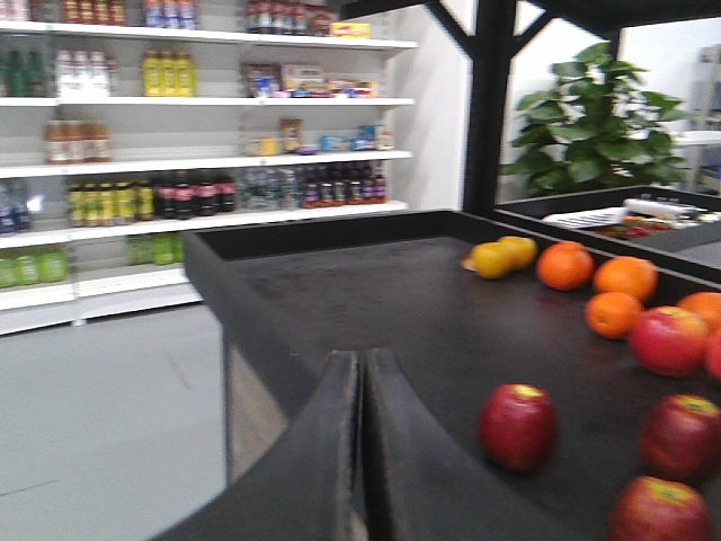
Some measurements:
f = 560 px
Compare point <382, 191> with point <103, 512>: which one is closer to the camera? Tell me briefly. point <103, 512>
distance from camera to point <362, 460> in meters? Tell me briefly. Close to 0.12m.
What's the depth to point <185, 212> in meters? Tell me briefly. 2.78m.
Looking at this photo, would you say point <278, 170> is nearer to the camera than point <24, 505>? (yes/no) No
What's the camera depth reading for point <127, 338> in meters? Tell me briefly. Its depth is about 2.42m.
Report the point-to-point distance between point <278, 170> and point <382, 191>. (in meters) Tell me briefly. approx 0.61m
